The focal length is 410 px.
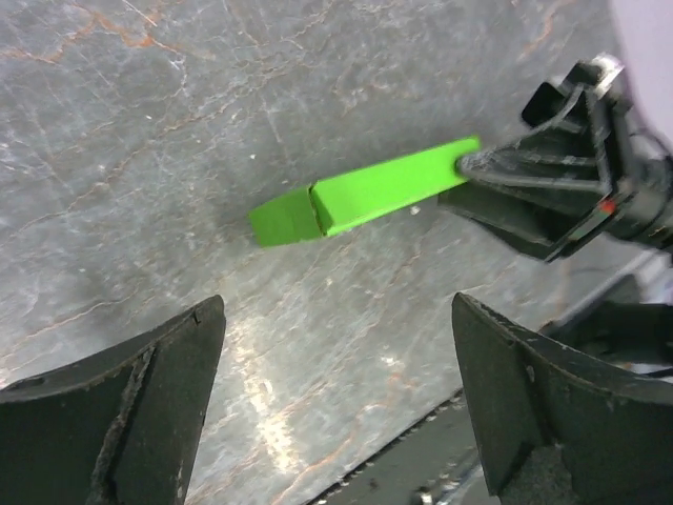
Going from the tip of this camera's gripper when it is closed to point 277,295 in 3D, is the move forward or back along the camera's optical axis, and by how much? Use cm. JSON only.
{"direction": "forward", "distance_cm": 11.2}

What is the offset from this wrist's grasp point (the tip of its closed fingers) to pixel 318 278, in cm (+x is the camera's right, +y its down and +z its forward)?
(-1.4, -0.3, 12.9)

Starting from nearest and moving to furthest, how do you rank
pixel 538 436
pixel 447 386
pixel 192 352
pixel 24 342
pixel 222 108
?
pixel 538 436 < pixel 192 352 < pixel 24 342 < pixel 222 108 < pixel 447 386

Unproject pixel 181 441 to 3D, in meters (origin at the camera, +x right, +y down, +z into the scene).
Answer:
(-0.044, 0.051, 0.110)

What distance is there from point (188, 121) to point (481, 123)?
26.7 cm

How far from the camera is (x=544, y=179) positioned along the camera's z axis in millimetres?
233

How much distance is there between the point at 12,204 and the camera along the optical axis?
0.195 m

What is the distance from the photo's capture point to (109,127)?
0.221 m

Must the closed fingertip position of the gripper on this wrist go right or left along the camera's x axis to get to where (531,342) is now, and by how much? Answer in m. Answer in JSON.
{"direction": "right", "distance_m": 0.048}

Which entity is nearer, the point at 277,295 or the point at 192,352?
the point at 192,352

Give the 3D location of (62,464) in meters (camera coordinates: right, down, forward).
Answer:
(-0.045, 0.034, 0.065)

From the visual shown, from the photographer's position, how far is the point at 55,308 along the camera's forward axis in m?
0.200

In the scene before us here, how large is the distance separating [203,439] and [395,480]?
0.471 ft

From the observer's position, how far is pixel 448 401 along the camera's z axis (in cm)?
32.8

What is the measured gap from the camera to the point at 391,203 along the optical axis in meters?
0.206

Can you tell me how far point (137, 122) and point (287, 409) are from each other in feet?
0.626

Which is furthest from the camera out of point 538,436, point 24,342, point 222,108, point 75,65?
point 222,108

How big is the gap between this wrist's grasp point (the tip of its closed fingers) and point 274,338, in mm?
120

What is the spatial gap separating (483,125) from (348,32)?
0.155 meters

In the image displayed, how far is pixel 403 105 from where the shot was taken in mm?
336

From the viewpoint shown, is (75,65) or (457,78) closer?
(75,65)

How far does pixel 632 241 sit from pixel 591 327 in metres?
0.189

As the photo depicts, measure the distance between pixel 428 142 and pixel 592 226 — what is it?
0.150m

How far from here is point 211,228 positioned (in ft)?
0.801

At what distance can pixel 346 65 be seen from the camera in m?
0.310

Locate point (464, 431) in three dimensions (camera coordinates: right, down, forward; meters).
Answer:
(0.098, 0.144, 0.331)

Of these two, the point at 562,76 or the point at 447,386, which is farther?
the point at 562,76
